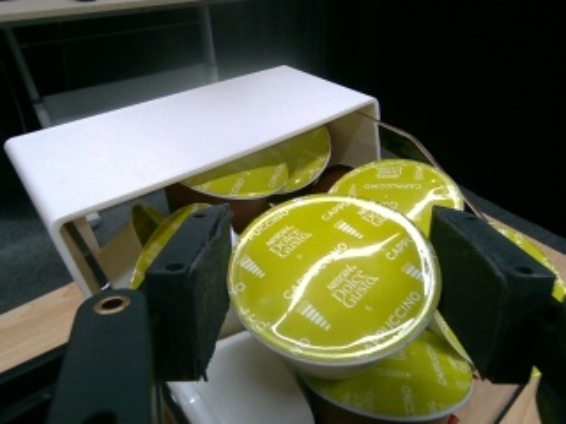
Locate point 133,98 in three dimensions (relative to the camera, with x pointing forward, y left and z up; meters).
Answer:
(1.650, 0.636, 0.487)

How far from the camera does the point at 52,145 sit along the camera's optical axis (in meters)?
0.138

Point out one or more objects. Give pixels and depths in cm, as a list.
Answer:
- round yellow-green foil-lidded coffee capsule (333, 272): 8.6 cm

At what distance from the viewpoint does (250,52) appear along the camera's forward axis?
1812 mm

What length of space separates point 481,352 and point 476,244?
2.1 centimetres

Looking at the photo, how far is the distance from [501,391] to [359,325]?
0.228ft

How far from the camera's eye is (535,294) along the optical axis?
0.218ft

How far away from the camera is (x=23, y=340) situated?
362 millimetres

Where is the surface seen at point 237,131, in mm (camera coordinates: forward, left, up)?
(146, 17, 30)

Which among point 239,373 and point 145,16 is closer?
point 239,373

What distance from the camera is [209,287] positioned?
7.9 centimetres

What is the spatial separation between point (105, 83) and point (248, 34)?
2.186 feet

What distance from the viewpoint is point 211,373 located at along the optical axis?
0.101 metres

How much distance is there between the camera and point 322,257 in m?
0.089

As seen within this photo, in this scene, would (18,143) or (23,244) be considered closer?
(18,143)

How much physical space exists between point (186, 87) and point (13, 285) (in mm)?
1052

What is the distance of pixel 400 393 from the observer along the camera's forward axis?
9.9 cm

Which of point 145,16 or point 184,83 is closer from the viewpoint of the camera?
point 145,16
